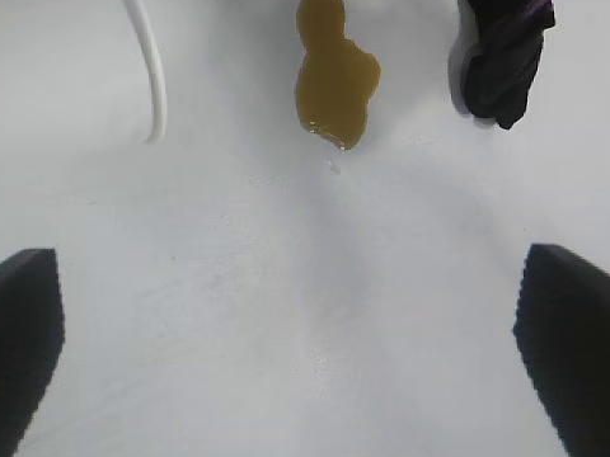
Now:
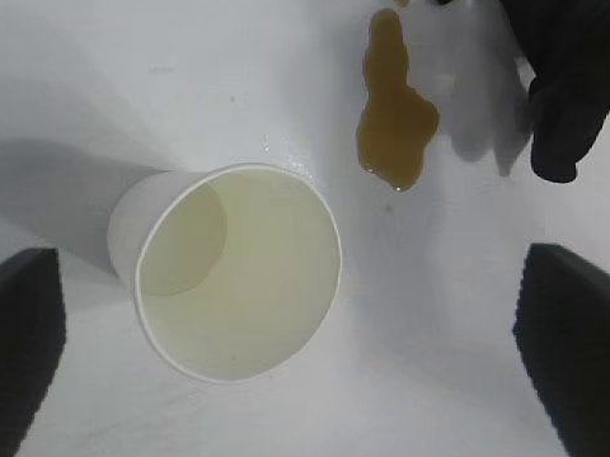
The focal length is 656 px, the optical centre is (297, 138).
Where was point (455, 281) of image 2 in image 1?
[406, 237]
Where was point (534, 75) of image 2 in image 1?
[472, 20]
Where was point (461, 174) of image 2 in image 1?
[406, 128]
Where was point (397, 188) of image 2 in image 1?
[341, 147]
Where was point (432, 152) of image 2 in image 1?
[374, 106]
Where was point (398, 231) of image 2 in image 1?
[345, 192]
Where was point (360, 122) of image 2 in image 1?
[298, 80]
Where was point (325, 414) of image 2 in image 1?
[283, 388]
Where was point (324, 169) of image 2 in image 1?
[264, 133]
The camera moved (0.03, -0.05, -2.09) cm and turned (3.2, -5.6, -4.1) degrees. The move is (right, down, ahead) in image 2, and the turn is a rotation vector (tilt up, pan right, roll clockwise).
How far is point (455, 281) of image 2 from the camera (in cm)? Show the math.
Match in image 1: (406, 237)
Lens distortion: small
With the camera's turn undone = (406, 237) rotated by (-3.2, 5.6, 4.1) degrees = (466, 287)
Disparity in x = 466 − 455 = 11 px
Pixels from centre = 466 − 297 = 169 px
Depth = (focal length × move right − pixels from centre × move ahead) / disparity = (656 × 0.03 − 169 × (-2.09)) / 11 = (19.68 − (-353.21)) / 11 = 372.89 / 11 = 33.9 cm
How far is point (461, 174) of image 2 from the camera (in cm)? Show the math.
Match in image 1: (406, 128)
Lens distortion: small
With the camera's turn undone = (406, 128) rotated by (-3.2, 5.6, 4.1) degrees = (472, 175)
Disparity in x = 472 − 461 = 11 px
Pixels from centre = 472 − 297 = 175 px
Depth = (focal length × move right − pixels from centre × move ahead) / disparity = (656 × 0.03 − 175 × (-2.09)) / 11 = (19.68 − (-365.75)) / 11 = 385.43 / 11 = 35.0 cm
